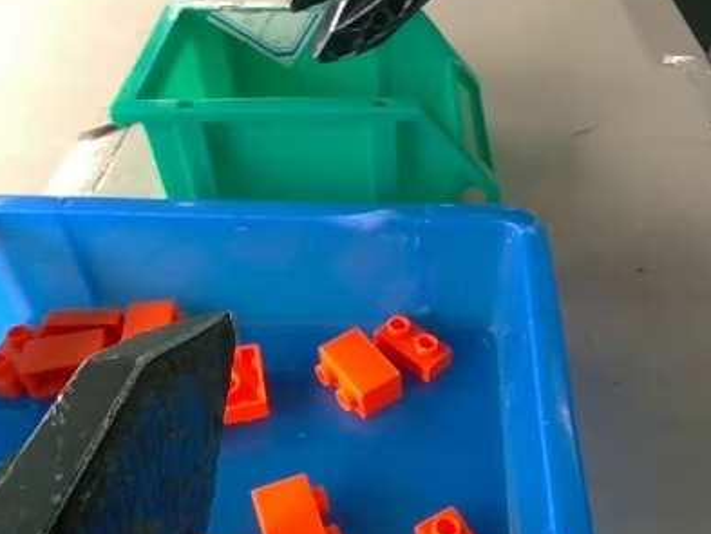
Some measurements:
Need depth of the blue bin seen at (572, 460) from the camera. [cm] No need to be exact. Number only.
18

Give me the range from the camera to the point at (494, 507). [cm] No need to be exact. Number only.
23

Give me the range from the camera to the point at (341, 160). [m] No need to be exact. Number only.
0.31

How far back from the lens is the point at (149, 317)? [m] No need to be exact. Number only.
0.29

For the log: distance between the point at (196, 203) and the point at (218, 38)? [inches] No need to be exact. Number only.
6

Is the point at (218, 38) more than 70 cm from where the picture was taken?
no

